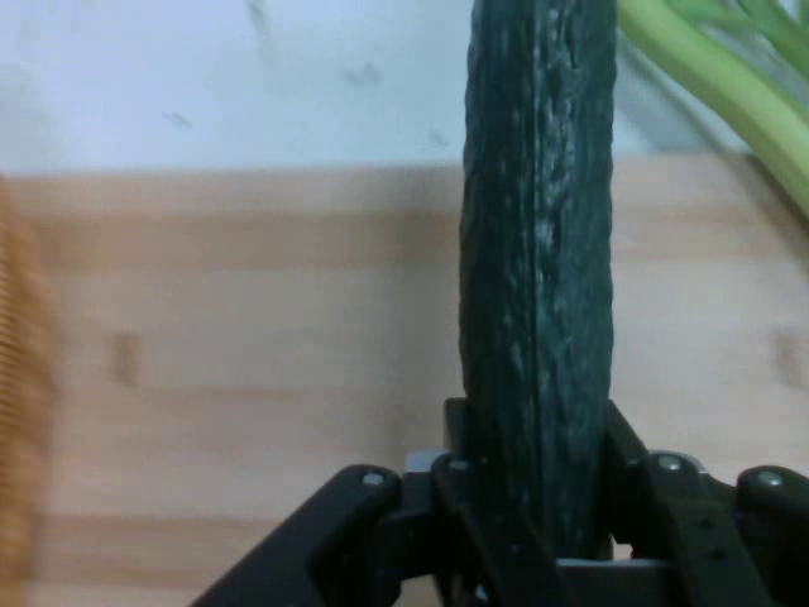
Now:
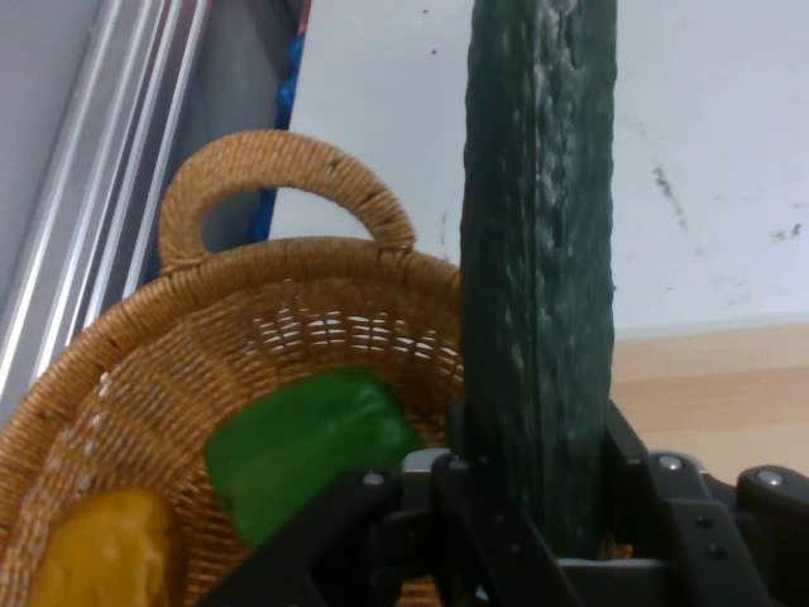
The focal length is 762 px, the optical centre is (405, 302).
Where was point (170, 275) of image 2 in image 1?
out of view
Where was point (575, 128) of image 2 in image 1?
moved
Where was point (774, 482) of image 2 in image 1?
on the gripper
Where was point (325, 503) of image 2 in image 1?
on the gripper
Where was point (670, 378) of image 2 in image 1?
[186, 216]
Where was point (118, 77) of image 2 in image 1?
out of view
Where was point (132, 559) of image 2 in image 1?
out of view
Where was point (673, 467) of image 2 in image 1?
on the gripper
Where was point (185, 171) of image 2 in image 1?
out of view
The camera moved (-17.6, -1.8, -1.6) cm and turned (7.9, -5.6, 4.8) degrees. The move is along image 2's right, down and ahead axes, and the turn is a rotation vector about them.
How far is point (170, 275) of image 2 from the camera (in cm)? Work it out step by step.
Match in image 1: out of view, so can't triangulate
Depth by eye ≈ 32.2 cm
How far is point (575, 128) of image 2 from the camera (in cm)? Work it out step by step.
Match in image 1: it moved, so can't triangulate
Depth by eye ≈ 14.3 cm
